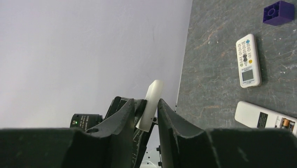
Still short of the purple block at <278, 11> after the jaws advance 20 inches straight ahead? No.
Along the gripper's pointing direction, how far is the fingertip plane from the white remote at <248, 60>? It's 7.7 inches.
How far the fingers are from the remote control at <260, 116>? I estimate 12.2 inches.
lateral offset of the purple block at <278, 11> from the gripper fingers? Estimate: 10.1 inches right.
